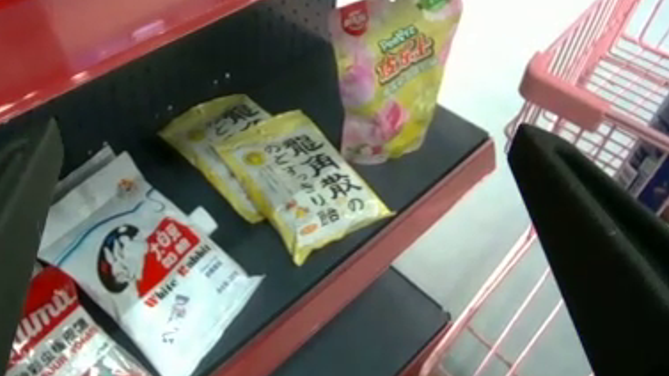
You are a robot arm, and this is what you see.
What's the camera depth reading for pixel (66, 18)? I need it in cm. 20.3
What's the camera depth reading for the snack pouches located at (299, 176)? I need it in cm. 66.4
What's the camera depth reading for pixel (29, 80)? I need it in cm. 20.0
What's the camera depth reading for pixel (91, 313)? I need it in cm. 53.2
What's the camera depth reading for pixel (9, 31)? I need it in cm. 19.1
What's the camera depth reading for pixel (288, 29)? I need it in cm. 80.1
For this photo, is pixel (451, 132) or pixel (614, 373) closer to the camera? pixel (614, 373)
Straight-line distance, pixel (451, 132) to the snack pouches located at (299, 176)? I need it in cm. 22.7
